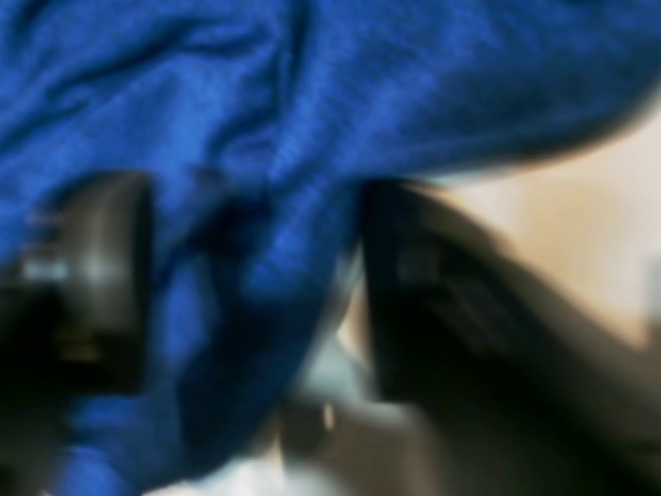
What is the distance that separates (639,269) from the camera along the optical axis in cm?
8.8

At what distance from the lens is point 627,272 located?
89 mm

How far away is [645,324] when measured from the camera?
0.294 ft

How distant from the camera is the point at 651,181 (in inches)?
3.36
